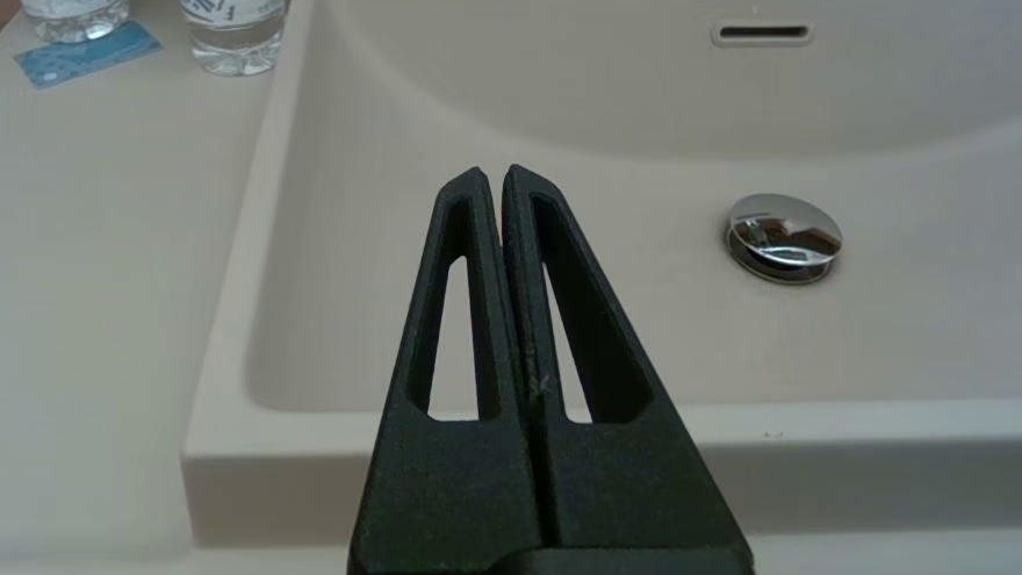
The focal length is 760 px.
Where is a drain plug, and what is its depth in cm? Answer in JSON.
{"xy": [782, 232], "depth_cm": 45.3}
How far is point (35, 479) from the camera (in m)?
0.277
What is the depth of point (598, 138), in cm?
51.2
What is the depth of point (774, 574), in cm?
24.7
